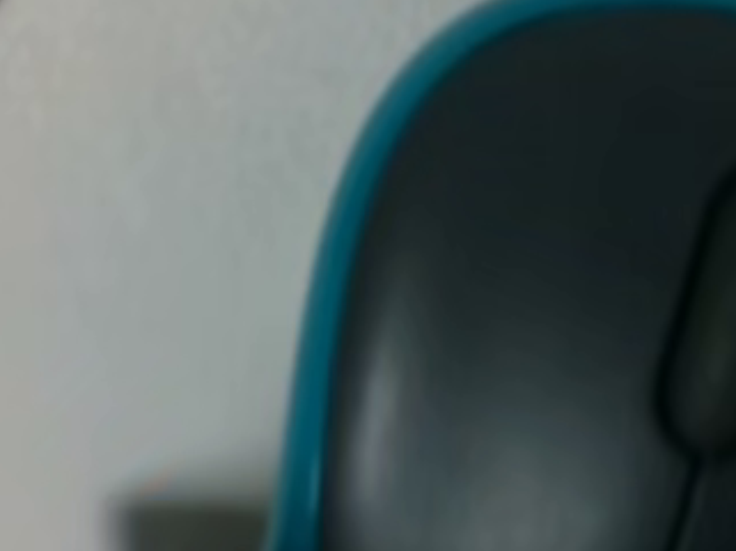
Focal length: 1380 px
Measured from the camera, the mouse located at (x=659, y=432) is 4in away.
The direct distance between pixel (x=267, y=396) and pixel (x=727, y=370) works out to 2in.
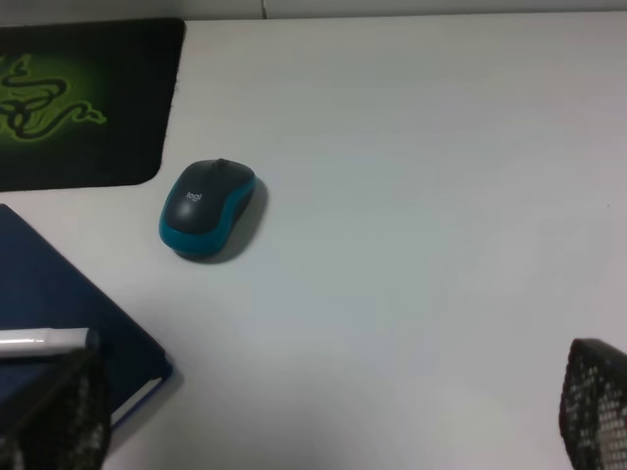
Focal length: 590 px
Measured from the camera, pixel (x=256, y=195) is 19in away.
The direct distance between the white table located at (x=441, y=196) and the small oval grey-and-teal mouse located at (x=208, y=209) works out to 7in.
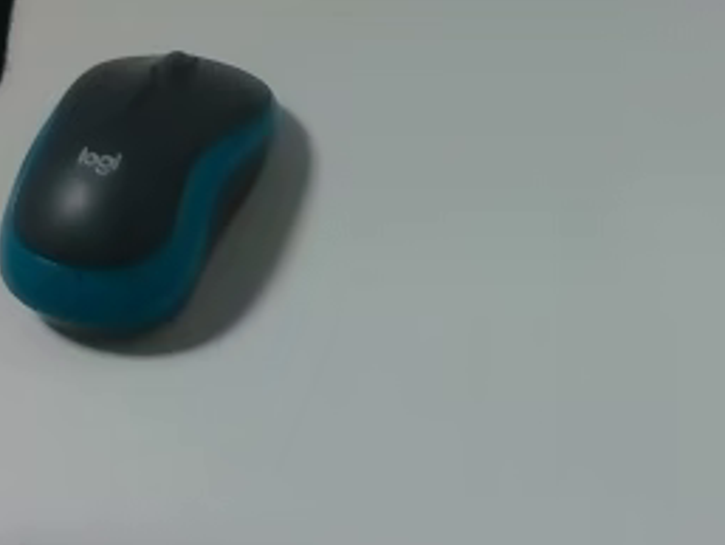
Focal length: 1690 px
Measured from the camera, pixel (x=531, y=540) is 16in away.
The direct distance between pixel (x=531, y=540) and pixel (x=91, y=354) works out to 5in.
